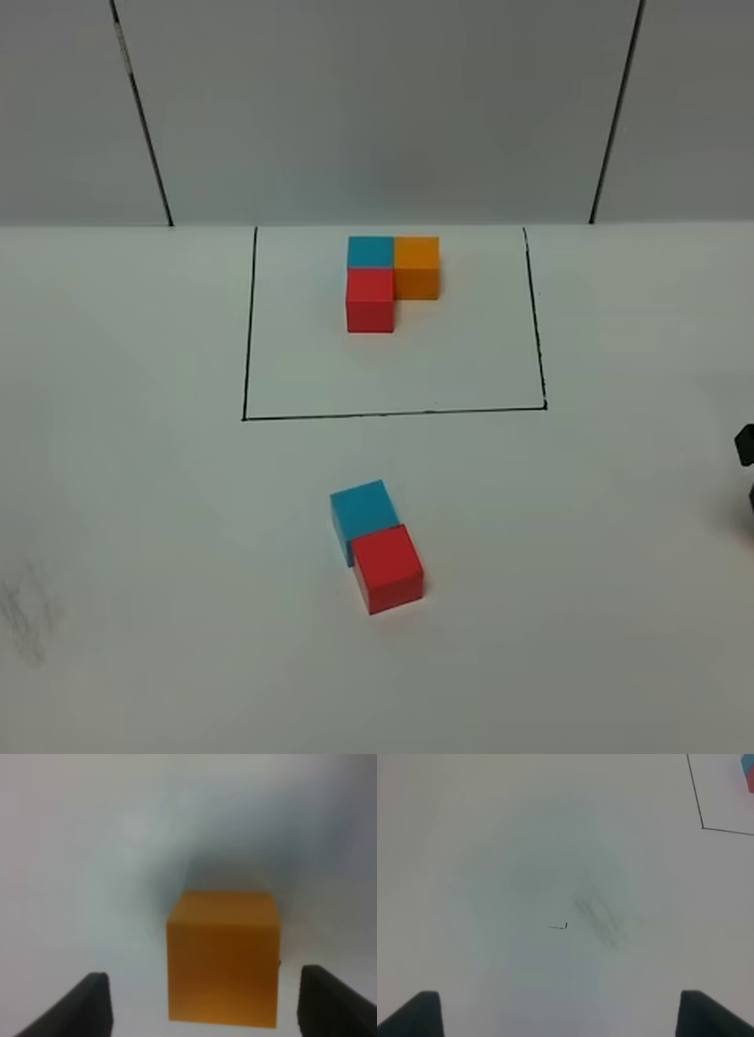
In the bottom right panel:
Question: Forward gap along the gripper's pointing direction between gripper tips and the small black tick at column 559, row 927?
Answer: 0.195 m

